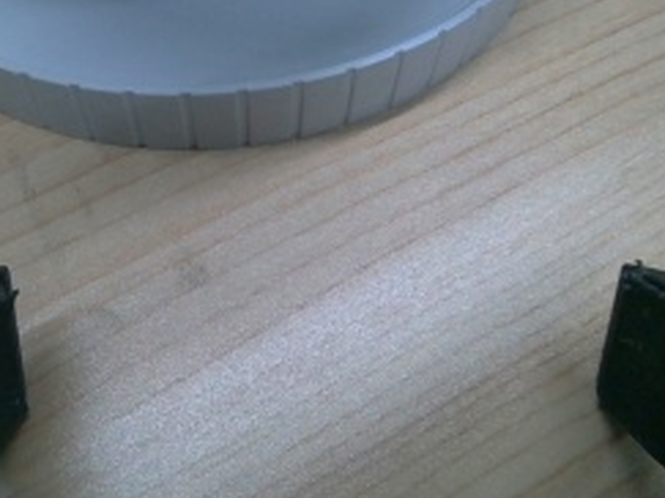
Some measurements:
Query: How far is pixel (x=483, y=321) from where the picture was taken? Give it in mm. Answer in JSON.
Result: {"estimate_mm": 112}
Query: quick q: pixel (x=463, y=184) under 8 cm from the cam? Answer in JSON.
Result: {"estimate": false}
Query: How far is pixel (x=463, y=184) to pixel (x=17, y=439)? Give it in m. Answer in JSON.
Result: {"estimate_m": 0.10}
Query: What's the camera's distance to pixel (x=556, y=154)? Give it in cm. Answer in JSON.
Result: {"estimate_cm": 13}
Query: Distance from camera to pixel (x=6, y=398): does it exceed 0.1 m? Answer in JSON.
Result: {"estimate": false}
